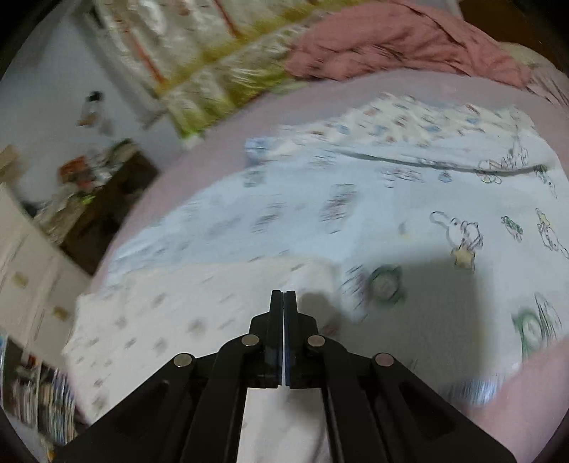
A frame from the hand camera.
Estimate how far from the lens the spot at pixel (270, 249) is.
~233 mm
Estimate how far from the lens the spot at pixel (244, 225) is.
~289 mm
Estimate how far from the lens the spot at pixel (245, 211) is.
~308 mm
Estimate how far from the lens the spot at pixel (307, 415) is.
~108 mm
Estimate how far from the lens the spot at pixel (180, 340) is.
~173 mm
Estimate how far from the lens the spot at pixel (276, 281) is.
~169 mm
